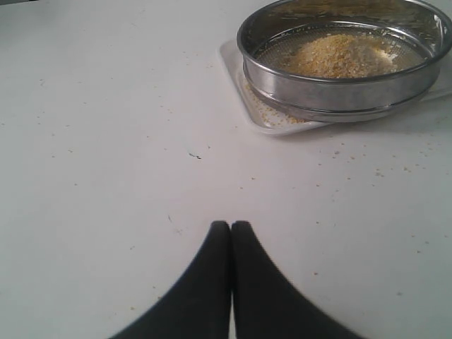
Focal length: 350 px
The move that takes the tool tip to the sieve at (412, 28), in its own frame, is 0.21 m right, 0.07 m up and 0.31 m forward.
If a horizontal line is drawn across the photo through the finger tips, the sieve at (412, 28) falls above it.
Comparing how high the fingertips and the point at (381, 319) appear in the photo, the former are higher.
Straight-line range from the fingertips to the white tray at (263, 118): 0.25 m.
